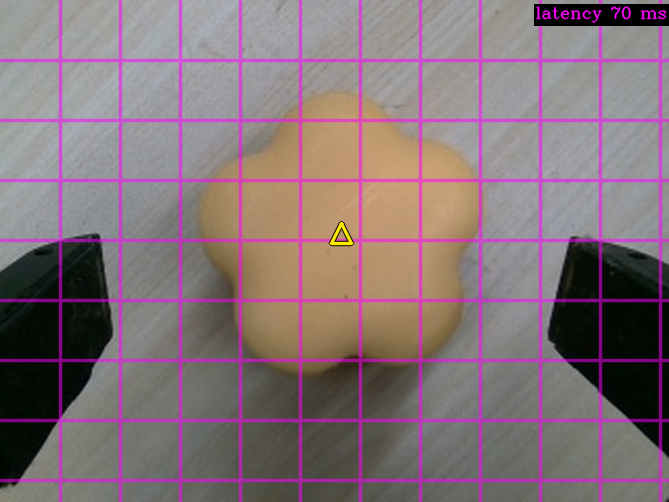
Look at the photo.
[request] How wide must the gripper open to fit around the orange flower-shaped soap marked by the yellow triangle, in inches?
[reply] 2.4 inches
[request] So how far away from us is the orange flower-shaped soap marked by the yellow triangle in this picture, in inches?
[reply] 3.7 inches
